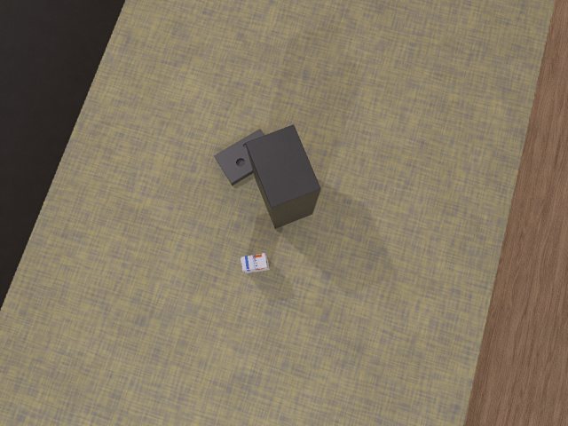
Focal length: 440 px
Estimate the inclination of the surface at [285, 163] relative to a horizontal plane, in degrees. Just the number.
0
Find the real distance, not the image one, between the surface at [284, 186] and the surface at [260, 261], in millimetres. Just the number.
141
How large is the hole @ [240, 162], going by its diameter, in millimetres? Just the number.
15
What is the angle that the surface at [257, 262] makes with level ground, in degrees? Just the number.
0
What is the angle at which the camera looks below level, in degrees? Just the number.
80
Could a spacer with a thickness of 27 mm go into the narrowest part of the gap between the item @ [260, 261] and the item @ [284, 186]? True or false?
True
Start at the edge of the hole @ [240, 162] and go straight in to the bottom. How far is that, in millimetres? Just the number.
8
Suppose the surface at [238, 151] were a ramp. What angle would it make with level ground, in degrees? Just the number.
1
